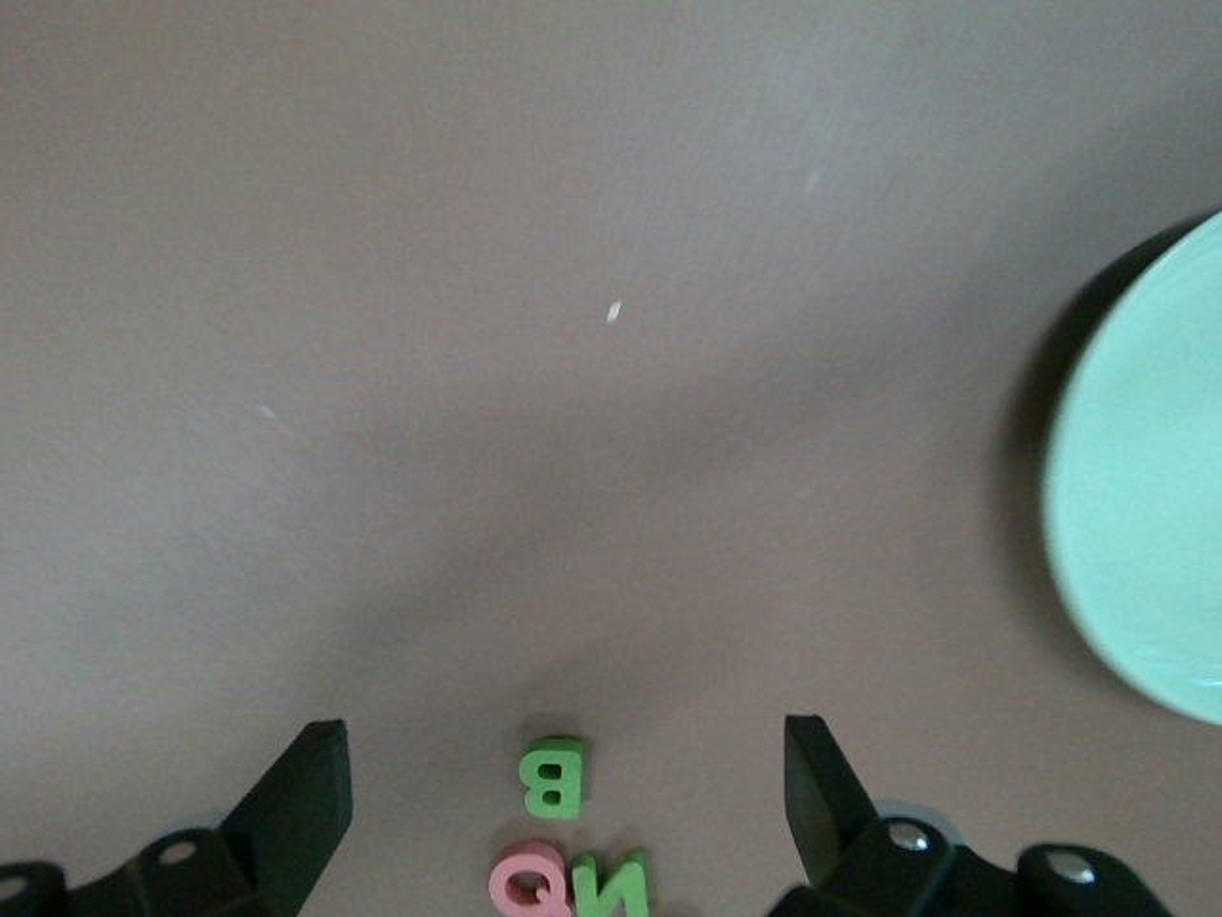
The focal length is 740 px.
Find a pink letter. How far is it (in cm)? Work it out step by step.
Position in the image: (537, 858)
Edge pixels: (489, 878), (566, 878)
Size in the image = 566 − 489 = 77 px
True size ≈ 3.2 cm
Distance from the camera = focal length × true size ÷ size in the image = 740 × 3.2 ÷ 77 = 30.8 cm
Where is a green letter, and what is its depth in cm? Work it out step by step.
Position in the image: (548, 768)
Edge pixels: (522, 778), (581, 778)
Size in the image = 581 − 522 = 59 px
True size ≈ 2.4 cm
Distance from the camera = focal length × true size ÷ size in the image = 740 × 2.4 ÷ 59 = 30.1 cm
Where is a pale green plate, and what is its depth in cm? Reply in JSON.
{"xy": [1135, 444], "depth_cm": 27.1}
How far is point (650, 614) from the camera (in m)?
0.290
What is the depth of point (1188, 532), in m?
0.278
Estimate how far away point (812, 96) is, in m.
0.253
